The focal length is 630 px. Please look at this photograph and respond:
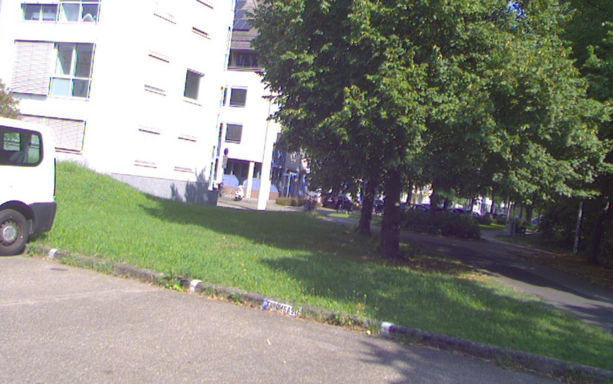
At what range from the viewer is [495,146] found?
36.7 feet

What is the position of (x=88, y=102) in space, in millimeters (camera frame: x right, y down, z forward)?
(-9006, -3538, 25334)

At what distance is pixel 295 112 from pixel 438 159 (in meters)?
3.00

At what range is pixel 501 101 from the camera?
11575 millimetres

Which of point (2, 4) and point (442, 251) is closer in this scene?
point (442, 251)

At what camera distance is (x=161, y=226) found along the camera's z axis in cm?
1499

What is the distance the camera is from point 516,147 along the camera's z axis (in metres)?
11.4

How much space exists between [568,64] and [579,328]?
14.5 ft

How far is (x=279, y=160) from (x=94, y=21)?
108 ft

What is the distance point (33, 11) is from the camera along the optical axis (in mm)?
28089

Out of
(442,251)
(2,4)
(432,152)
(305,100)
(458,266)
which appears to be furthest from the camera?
(2,4)

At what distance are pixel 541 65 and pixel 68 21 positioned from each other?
853 inches

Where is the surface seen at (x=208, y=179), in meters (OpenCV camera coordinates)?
(-4.81, -0.56, 30.56)

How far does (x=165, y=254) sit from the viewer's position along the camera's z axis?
10086mm

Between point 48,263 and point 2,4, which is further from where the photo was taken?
point 2,4

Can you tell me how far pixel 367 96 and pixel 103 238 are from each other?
555 centimetres

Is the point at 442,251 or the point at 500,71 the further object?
the point at 442,251

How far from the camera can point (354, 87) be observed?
1130cm

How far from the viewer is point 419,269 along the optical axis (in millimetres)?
13884

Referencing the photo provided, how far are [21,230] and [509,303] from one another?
7612 mm

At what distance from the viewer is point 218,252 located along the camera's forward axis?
11.6 m

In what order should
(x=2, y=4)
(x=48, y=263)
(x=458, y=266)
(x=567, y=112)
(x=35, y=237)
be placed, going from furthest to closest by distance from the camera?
(x=2, y=4) > (x=458, y=266) > (x=567, y=112) > (x=35, y=237) > (x=48, y=263)

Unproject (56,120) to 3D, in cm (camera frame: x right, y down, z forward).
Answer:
(-1053, -286, 2576)
